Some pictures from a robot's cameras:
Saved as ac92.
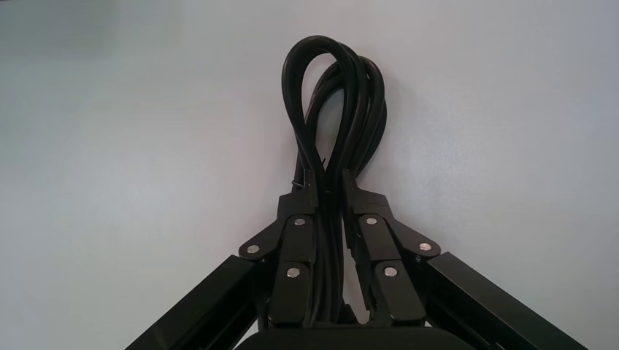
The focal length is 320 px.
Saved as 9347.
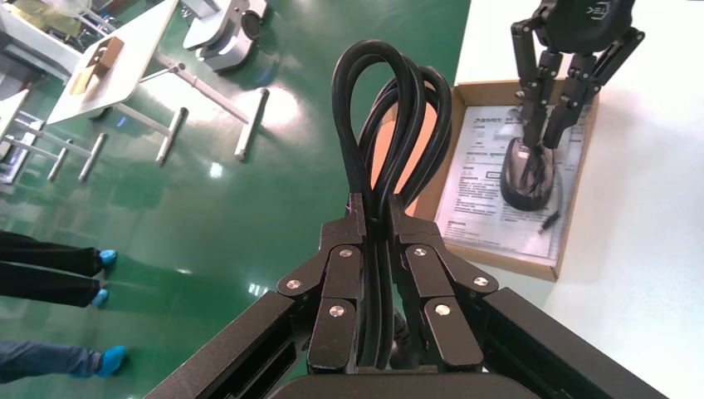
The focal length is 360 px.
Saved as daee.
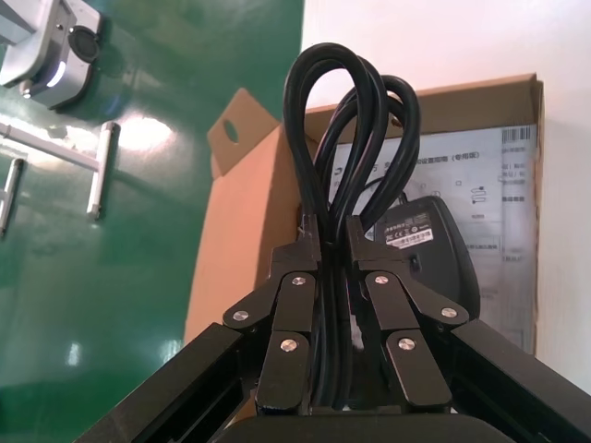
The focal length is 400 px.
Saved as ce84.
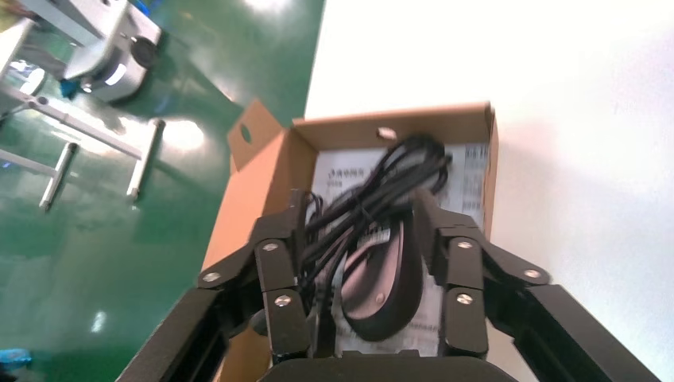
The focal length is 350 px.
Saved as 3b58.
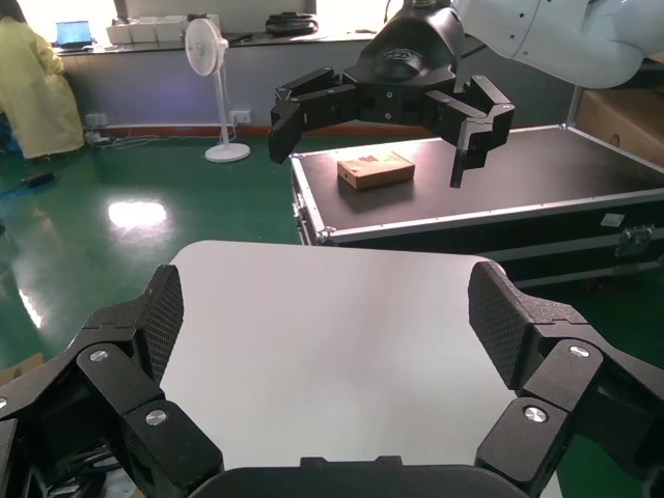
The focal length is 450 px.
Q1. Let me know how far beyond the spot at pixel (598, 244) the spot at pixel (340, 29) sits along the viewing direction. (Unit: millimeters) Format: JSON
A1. {"answer_mm": 1712}

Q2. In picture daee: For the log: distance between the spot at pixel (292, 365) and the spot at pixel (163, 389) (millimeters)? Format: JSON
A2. {"answer_mm": 28}

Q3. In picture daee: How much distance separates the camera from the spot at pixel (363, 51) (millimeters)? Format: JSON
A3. {"answer_mm": 360}

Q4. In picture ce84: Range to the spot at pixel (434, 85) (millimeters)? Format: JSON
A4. {"answer_mm": 323}

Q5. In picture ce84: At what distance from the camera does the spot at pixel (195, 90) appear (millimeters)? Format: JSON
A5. {"answer_mm": 1965}

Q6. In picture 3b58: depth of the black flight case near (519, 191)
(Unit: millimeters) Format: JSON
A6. {"answer_mm": 1639}

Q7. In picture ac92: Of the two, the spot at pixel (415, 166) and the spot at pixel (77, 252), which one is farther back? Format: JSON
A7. {"answer": "spot at pixel (77, 252)"}

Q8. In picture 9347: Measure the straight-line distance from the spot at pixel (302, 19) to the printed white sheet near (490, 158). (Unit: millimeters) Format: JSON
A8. {"answer_mm": 2246}

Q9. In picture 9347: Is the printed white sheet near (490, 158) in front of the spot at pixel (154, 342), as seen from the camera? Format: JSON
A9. {"answer": true}

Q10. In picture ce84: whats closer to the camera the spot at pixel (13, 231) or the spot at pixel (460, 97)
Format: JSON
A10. {"answer": "spot at pixel (460, 97)"}

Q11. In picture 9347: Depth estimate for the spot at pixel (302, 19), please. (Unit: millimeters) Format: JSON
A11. {"answer_mm": 2363}

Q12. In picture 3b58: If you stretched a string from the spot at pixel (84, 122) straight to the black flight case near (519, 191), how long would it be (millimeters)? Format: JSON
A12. {"answer_mm": 3521}

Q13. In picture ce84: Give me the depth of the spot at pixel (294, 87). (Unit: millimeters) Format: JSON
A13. {"answer_mm": 1631}

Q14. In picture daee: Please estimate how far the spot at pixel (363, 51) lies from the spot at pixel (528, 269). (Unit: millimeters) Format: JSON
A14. {"answer_mm": 234}

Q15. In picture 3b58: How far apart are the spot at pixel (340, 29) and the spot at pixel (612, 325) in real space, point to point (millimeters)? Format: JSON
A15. {"answer_mm": 2666}

